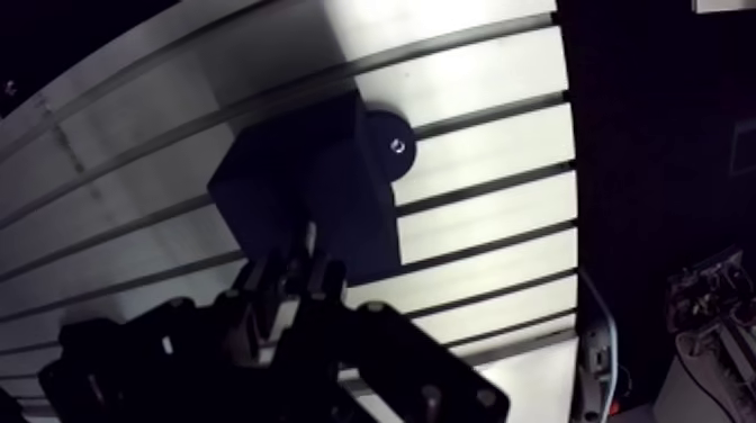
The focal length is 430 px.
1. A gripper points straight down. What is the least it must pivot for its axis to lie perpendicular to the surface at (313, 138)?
87°
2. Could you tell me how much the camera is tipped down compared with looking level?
57°
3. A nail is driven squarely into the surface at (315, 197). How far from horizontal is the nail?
84°
